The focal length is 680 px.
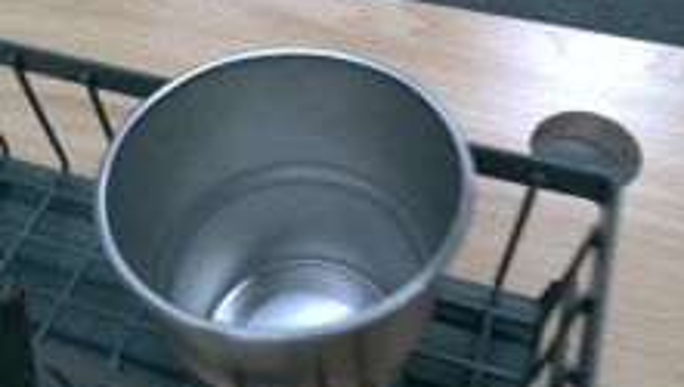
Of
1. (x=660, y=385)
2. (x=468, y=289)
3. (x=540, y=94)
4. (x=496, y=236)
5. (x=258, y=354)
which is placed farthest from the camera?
(x=540, y=94)

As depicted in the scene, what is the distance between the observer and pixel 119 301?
0.23 m

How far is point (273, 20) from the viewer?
1.246 ft

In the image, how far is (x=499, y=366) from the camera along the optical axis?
0.702ft

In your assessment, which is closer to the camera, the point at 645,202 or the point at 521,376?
the point at 521,376

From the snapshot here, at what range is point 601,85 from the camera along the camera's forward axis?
0.34m

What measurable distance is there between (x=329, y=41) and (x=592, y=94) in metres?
0.14

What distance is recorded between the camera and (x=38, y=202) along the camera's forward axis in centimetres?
24.9

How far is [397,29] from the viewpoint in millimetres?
373

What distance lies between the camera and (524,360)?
0.704ft

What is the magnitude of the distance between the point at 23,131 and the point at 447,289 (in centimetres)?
22.7

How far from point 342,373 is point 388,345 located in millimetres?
11

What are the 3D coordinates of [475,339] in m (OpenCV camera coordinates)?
(0.043, 0.048, 0.218)

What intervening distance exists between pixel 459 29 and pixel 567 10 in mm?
1158

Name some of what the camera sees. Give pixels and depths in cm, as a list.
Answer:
- shiny steel cup (289,221): 19.6 cm
- small round metal disc (583,143): 33.9 cm

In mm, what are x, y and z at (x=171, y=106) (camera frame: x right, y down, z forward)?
(-41, -21, 163)

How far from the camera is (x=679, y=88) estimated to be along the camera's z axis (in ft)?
1.13

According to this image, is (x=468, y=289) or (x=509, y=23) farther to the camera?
(x=509, y=23)
